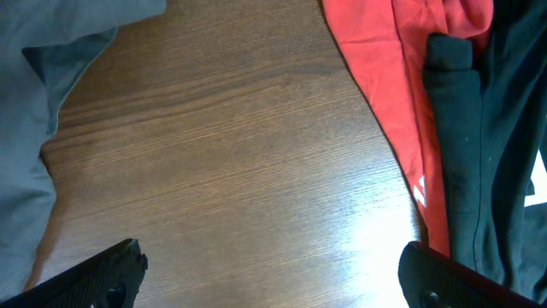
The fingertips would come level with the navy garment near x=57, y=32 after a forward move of 19cm.
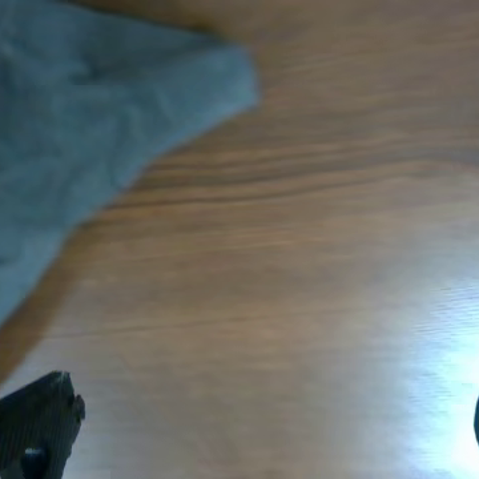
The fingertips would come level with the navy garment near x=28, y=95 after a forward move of 19cm.
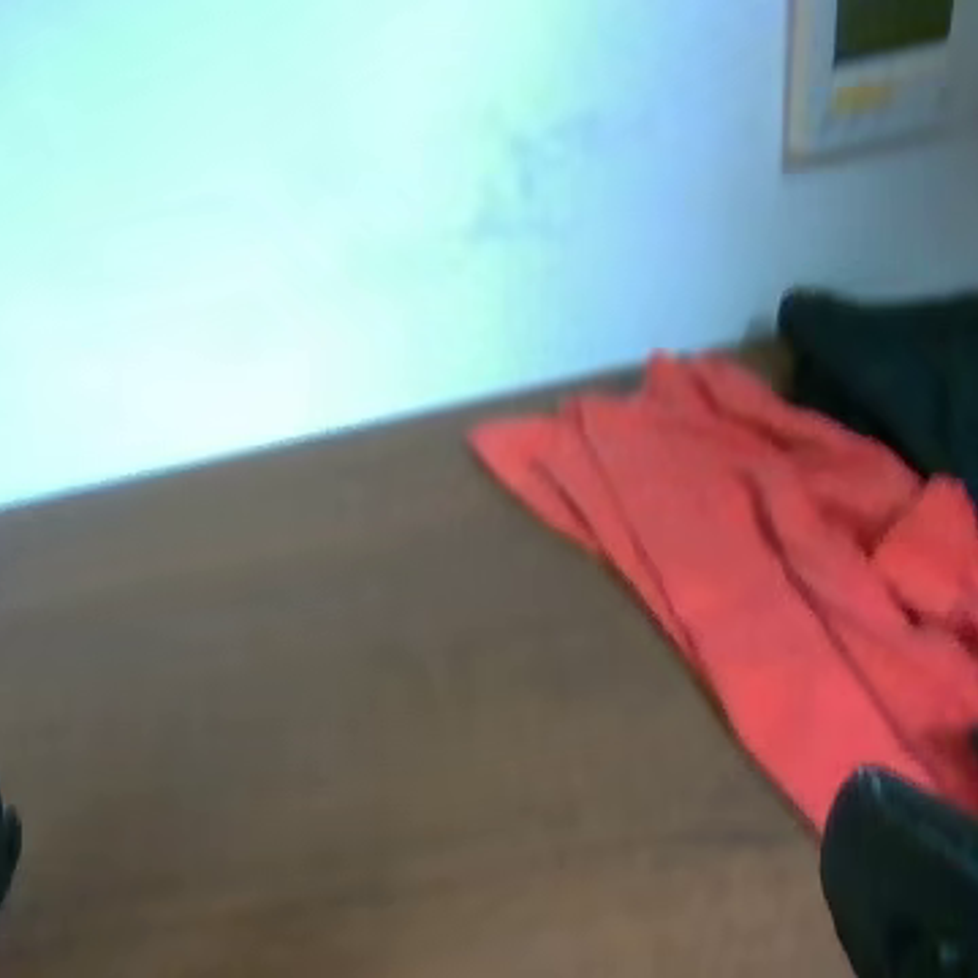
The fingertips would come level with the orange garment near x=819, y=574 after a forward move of 31cm.
